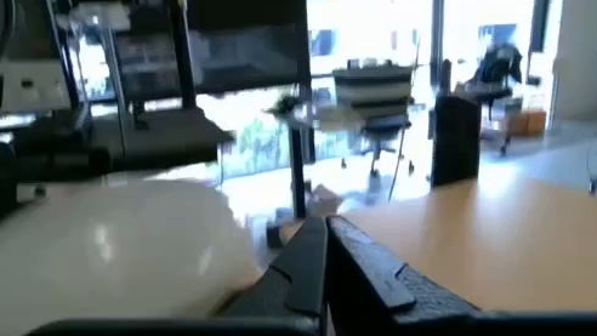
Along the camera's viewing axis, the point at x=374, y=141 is 336.2 centimeters out.
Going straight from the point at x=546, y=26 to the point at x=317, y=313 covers 497.4 centimeters.
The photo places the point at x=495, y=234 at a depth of 76.4 centimeters.
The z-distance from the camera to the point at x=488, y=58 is 354.6 centimeters.
